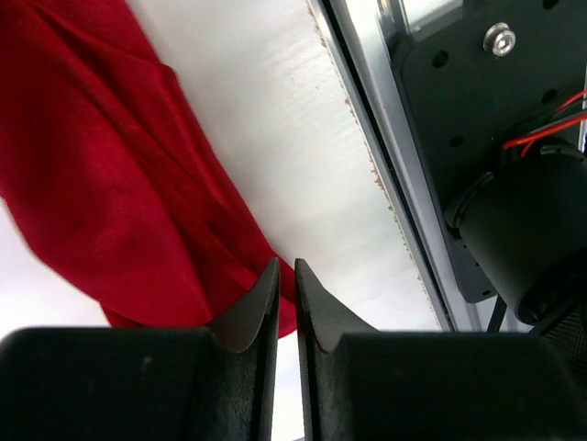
Is the camera closer to the surface at (541, 186) than to the surface at (439, 218)? Return a boolean.
=> True
Which is nearer to us in this shot, the surface at (117, 281) or the surface at (395, 312)? Reply in plain English.
=> The surface at (117, 281), it seems.
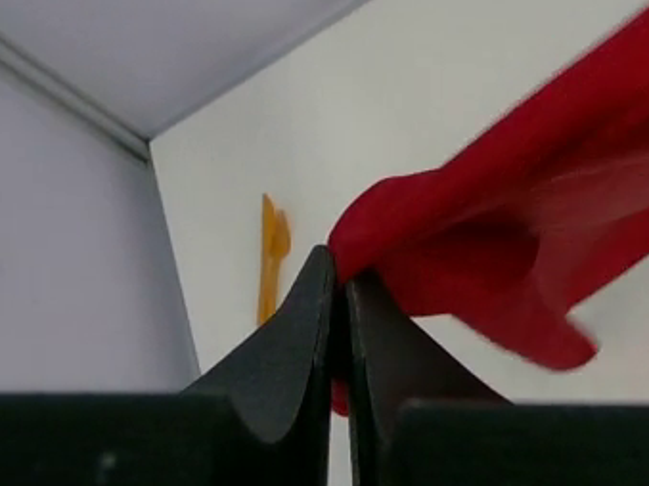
Is the camera closer to the surface at (487, 10) than to the surface at (458, 353)? Return a boolean.
=> False
Which is nearer to us in this shot, the surface at (23, 213) or the surface at (339, 35)? Reply in plain English.
=> The surface at (23, 213), it seems.
